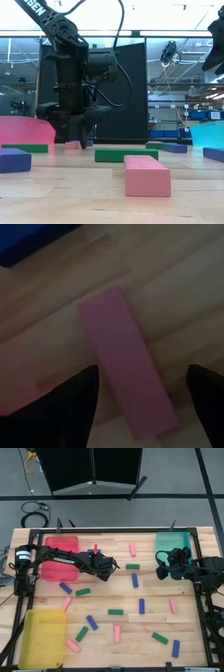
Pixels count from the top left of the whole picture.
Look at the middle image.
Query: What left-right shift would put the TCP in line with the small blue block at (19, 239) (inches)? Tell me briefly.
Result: 2.6 inches left, approximately.
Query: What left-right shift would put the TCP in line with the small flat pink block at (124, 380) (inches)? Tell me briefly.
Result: 0.4 inches left, approximately.
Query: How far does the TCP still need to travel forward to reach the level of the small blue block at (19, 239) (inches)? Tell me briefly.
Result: 0.9 inches from the fingertips.
